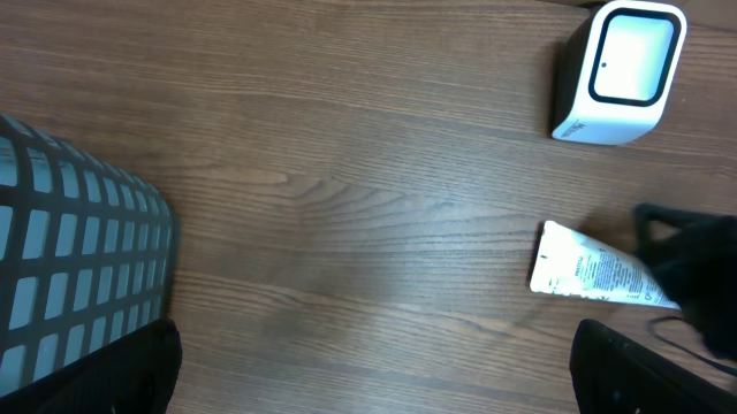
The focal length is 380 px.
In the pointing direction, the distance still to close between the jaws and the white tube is 268 mm.
